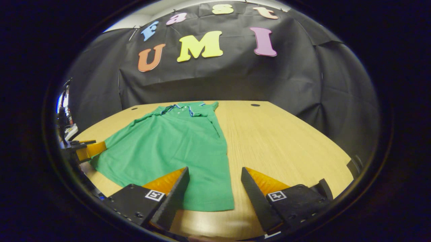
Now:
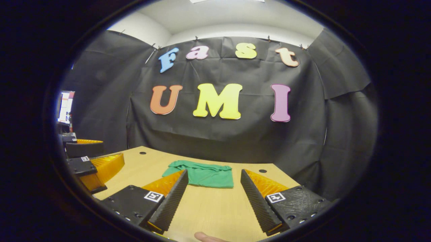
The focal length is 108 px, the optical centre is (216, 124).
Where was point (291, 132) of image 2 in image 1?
[281, 68]
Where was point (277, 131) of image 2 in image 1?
[264, 65]
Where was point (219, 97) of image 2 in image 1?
[199, 42]
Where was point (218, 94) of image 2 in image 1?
[199, 40]
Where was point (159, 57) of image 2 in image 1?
[141, 32]
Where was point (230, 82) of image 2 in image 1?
[209, 30]
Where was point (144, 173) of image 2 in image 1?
[131, 118]
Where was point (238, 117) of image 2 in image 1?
[220, 53]
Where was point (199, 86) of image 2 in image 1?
[180, 39]
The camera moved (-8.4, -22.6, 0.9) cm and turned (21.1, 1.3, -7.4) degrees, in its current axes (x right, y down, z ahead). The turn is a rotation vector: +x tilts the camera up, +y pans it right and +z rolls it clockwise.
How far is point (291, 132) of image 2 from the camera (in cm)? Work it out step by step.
In image 1: (281, 68)
Lens distortion: too large to triangulate
Depth by eye ~ 65.8 cm
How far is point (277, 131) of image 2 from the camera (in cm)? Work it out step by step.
In image 1: (264, 65)
Lens distortion: too large to triangulate
Depth by eye ~ 67.9 cm
